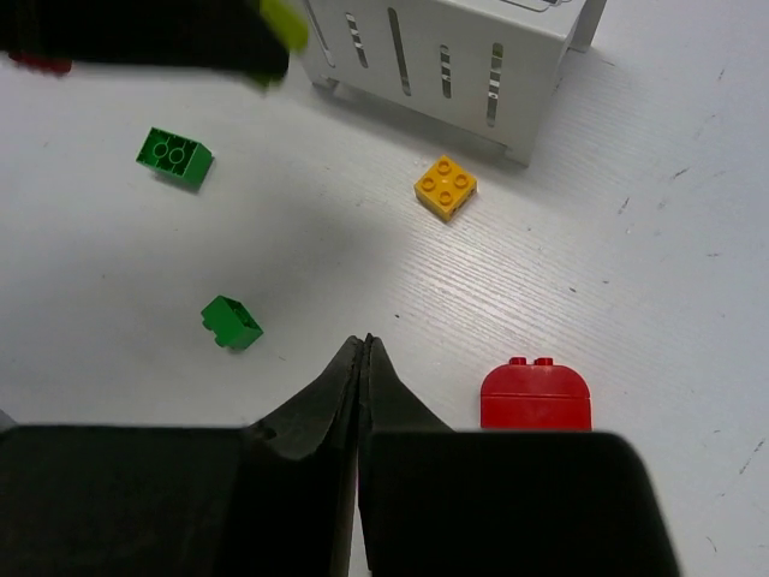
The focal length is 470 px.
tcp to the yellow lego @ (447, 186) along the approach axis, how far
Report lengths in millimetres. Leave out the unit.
183
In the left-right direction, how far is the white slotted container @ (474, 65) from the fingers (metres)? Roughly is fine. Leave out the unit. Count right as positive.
0.06
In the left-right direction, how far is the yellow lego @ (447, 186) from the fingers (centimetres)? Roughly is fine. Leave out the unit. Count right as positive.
5
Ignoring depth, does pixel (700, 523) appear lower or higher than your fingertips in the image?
Lower
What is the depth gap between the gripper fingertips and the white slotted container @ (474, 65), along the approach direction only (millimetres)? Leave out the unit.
185
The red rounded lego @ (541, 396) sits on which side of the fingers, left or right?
right
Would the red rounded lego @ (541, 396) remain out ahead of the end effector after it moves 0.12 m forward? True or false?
False
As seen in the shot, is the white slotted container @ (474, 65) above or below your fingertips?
Above
